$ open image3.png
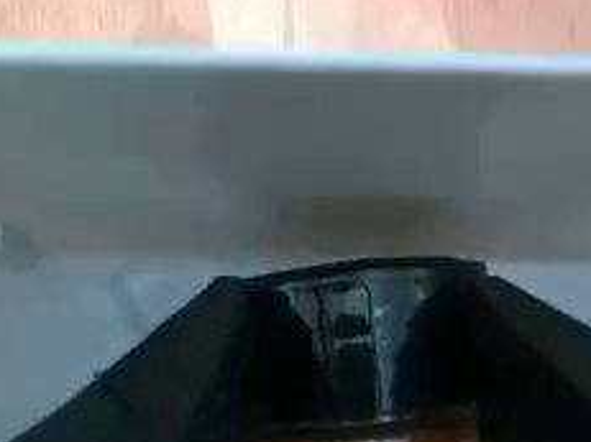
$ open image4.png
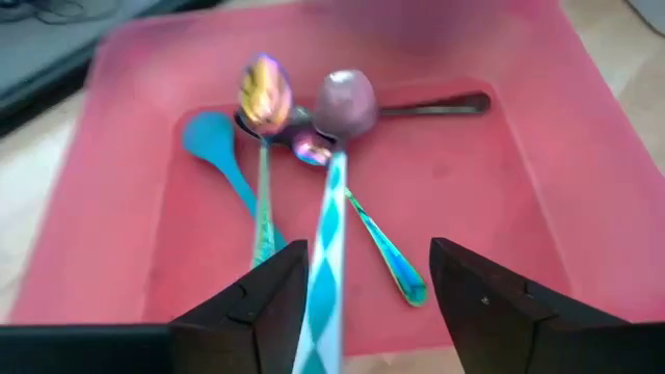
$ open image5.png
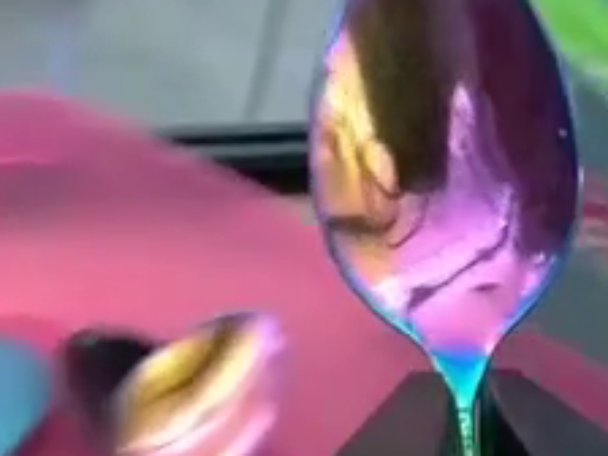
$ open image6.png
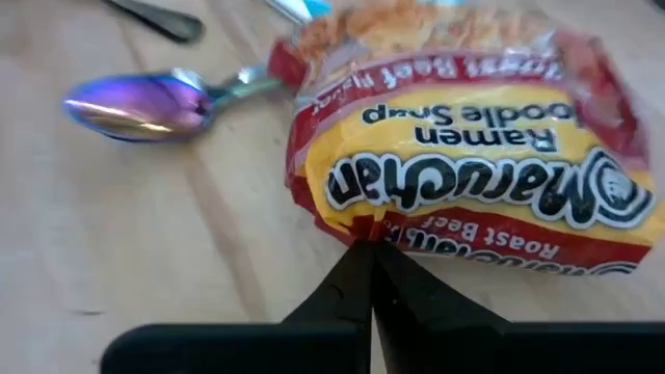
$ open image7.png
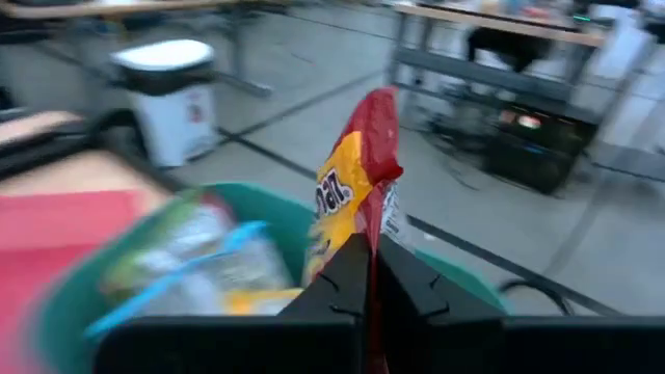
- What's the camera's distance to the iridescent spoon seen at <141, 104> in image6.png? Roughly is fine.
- 143 mm
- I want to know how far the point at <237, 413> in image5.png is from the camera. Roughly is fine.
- 209 mm
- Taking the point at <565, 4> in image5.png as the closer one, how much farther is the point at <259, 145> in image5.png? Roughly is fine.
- 122 mm
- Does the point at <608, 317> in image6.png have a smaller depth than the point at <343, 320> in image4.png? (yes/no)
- Yes
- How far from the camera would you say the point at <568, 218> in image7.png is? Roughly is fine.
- 1834 mm
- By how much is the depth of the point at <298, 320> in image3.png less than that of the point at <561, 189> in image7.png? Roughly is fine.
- 1959 mm
